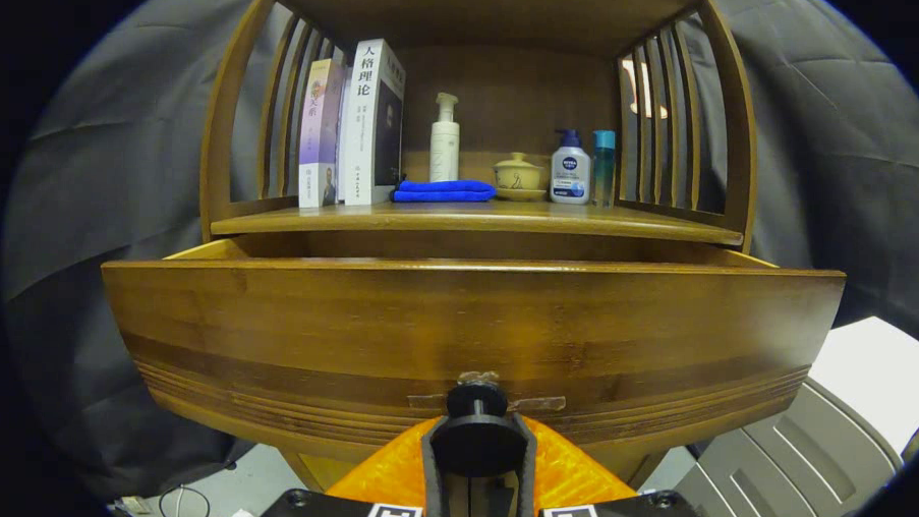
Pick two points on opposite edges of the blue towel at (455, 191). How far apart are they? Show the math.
True span ≈ 13.4 cm
Opposite edges: (395, 191), (495, 191)
Span in the image = 495 − 395 = 100 px
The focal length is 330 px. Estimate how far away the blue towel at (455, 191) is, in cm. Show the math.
Distance = focal length × true span / span in the image = 330 × 13.4 / 100 = 44.2 cm
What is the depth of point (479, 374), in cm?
13.9
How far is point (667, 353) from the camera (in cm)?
14.2
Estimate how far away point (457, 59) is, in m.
0.486
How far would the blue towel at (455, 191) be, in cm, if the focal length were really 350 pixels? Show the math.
Distance = focal length × true span / span in the image = 350 × 13.4 / 100 = 46.9 cm
